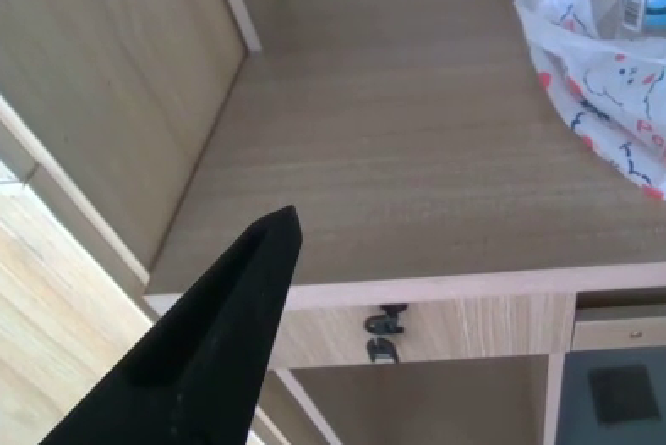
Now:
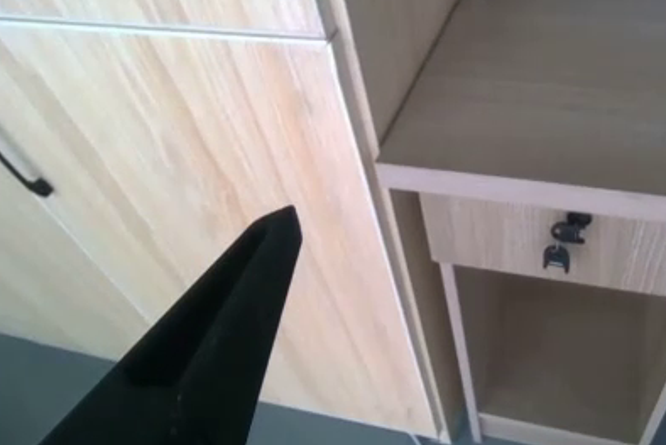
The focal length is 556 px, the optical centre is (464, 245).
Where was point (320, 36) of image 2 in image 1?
[10, 179]
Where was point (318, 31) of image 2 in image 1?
[5, 174]
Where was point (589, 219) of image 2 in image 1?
[403, 307]
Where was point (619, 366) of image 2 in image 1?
[509, 398]
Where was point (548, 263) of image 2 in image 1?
[374, 355]
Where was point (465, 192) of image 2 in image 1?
hidden
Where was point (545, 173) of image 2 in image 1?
[339, 270]
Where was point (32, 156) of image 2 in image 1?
out of view
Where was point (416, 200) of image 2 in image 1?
hidden
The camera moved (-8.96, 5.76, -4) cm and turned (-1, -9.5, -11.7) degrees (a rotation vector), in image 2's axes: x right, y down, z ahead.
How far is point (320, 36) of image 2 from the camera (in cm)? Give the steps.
In image 1: (10, 179)
Lens distortion: too large to triangulate
Estimated depth: about 39.0 cm
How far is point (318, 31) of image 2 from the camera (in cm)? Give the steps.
In image 1: (5, 174)
Lens distortion: too large to triangulate
Estimated depth: about 38.7 cm
